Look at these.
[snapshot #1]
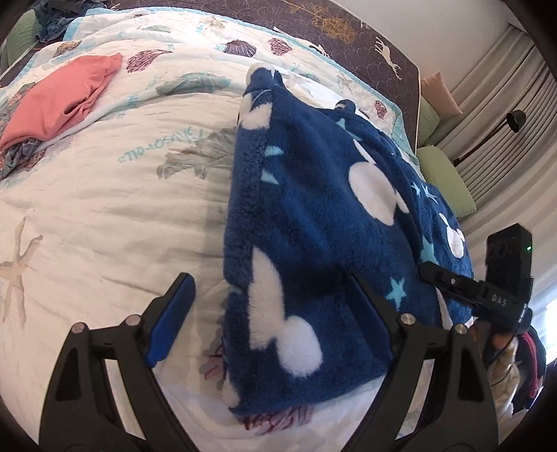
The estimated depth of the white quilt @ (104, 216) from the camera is 0.121 metres.
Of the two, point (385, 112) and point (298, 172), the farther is point (385, 112).
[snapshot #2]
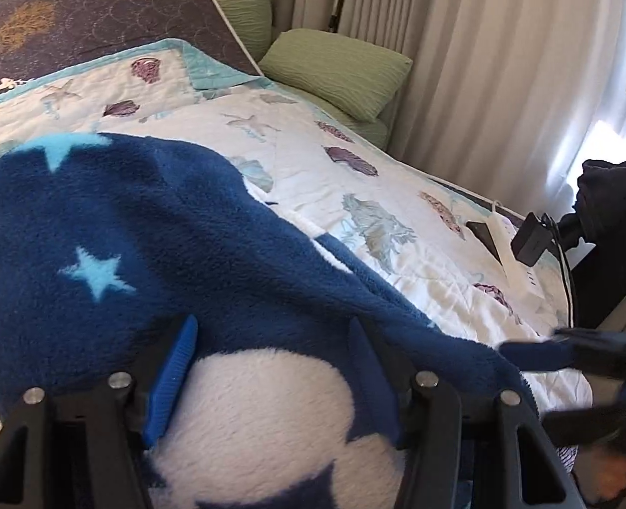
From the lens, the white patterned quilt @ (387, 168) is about 0.607 metres away.
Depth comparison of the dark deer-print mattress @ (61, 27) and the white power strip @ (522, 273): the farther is the dark deer-print mattress.
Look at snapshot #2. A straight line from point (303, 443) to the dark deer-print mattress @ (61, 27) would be 1.065 metres long.
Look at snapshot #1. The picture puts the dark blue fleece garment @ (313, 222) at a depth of 0.109 metres.
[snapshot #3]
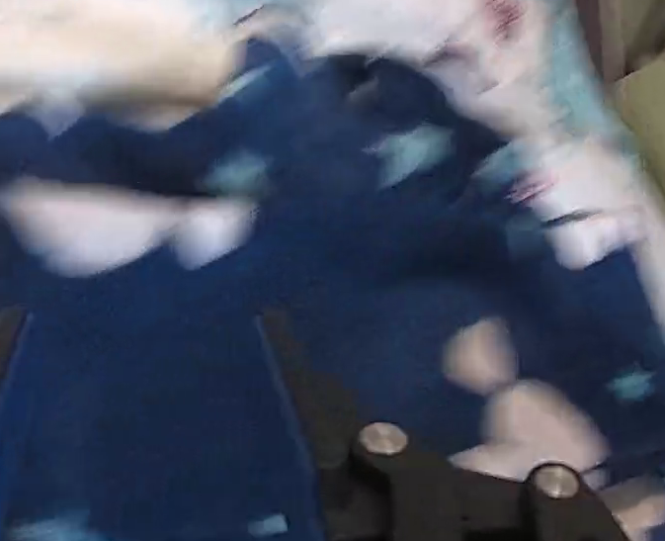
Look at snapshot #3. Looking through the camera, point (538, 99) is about 0.875 metres away.
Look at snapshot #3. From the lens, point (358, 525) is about 0.073 metres away.
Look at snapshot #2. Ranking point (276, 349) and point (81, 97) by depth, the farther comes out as point (81, 97).
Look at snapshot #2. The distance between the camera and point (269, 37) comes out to 1.088 metres.
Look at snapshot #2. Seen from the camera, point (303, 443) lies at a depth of 0.090 metres.
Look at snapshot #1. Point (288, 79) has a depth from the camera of 0.363 metres.
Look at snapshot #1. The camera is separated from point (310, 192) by 0.116 metres.
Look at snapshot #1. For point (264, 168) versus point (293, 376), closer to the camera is point (293, 376).
